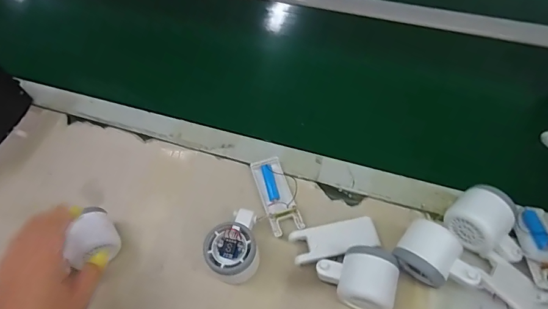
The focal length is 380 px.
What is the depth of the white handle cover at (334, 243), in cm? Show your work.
Endpoints: (294, 260), (379, 239)
Actual span ≈ 10.5 cm
Span in the image = sqrt((379 - 294)^2 + (260 - 239)^2) = 88 px
Distance from the camera = focal length * actual span / span in the image = 380 * 10.5 / 88 = 45.3 cm
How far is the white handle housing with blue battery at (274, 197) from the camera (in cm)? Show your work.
Endpoints: (254, 162), (281, 236)
Actual span ≈ 10.3 cm
Span in the image = sqrt((281 - 254)^2 + (236 - 162)^2) = 79 px
Distance from the camera = focal length * actual span / span in the image = 380 * 10.3 / 79 = 49.5 cm
